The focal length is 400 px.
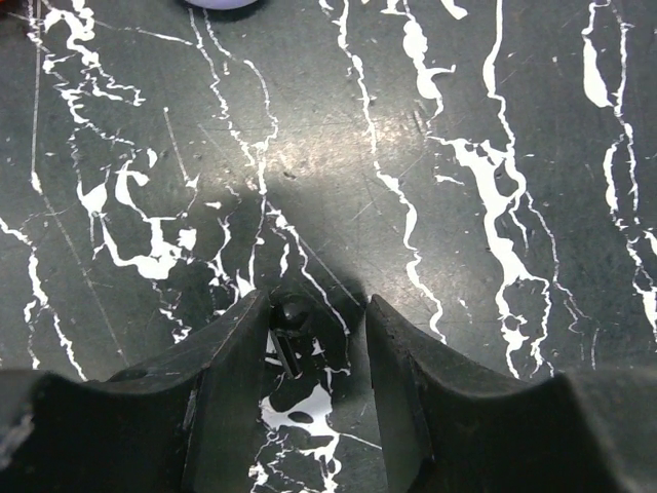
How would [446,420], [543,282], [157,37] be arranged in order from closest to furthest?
[446,420] < [157,37] < [543,282]

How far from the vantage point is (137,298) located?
0.145 metres

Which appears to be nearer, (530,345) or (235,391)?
(235,391)

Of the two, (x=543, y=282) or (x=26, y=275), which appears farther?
(x=543, y=282)

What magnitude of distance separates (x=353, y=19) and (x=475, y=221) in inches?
3.47

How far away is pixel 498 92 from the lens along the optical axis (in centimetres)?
15.3

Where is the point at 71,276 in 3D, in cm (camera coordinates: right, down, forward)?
(-8.8, 1.0, 14.1)

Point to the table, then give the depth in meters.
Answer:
[462,123], 0.153 meters

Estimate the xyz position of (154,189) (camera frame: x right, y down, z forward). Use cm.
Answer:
(-5.9, -2.1, 14.1)

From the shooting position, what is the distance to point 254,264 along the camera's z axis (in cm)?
14.9

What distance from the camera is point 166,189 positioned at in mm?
142

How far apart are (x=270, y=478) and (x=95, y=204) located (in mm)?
123

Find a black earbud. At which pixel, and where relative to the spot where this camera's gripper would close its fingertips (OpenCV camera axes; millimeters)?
(290, 333), offset (-10, 12, -1)

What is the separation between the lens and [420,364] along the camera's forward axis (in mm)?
80

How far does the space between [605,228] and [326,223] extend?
117 mm

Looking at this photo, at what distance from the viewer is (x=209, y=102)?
14.0cm

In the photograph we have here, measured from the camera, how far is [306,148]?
0.146 m

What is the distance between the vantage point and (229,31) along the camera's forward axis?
5.43 inches

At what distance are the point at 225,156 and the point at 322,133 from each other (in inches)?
1.42
